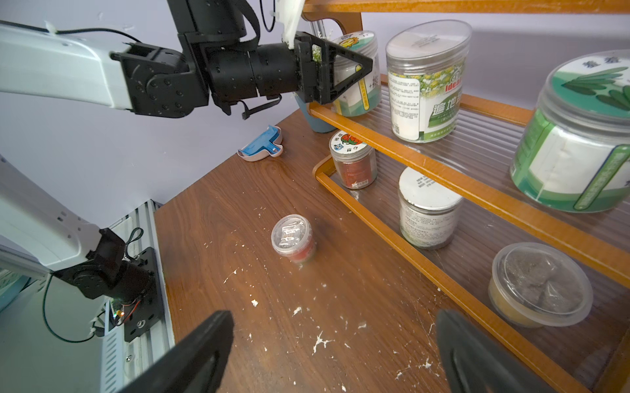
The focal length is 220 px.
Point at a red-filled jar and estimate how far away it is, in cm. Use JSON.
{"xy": [355, 159], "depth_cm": 40.2}
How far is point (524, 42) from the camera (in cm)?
36.7
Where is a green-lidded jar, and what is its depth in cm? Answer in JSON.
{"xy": [576, 136], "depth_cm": 15.1}
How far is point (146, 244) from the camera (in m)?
0.570
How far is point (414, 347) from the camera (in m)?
0.291
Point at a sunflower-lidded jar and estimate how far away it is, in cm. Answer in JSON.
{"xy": [356, 40], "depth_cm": 31.0}
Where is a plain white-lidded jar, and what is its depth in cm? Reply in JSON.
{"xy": [428, 211], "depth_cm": 28.1}
